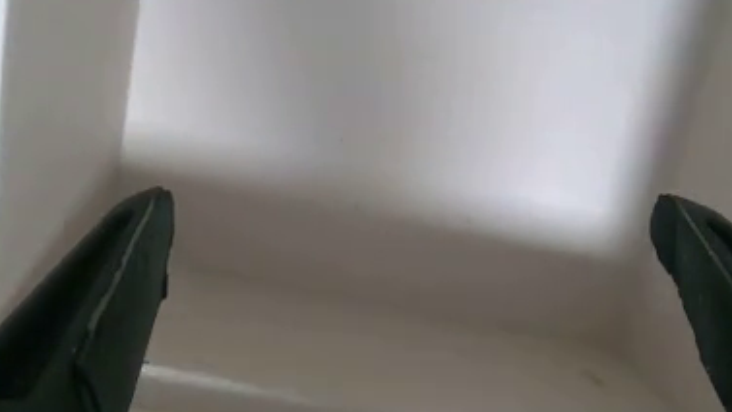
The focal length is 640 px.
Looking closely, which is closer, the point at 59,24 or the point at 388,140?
the point at 59,24

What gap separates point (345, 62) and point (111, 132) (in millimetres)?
139

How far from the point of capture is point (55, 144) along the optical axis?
0.29 meters

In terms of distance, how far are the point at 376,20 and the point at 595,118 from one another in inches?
5.68

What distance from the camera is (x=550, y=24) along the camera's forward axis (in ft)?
1.22

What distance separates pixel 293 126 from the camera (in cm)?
38.4

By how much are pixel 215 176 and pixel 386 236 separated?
11.2 centimetres

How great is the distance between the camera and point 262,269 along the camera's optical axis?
0.40 metres

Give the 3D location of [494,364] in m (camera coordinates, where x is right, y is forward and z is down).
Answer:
(0.072, 0.350, 0.089)

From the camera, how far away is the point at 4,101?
237 mm

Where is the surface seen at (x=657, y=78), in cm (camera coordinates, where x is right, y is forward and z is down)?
(17.4, 37.9, -7.6)

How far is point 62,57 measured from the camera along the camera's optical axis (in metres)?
0.28

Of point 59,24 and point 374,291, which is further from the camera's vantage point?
point 374,291

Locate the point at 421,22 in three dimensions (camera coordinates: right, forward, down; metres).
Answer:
(0.032, 0.371, -0.107)

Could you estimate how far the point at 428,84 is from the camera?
14.94 inches

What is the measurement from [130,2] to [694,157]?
31.9 cm

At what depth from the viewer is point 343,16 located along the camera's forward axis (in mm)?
370

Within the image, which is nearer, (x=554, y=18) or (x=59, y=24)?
(x=59, y=24)

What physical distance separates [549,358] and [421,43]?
0.656 feet

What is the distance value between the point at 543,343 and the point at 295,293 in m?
0.16

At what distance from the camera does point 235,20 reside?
0.37 m
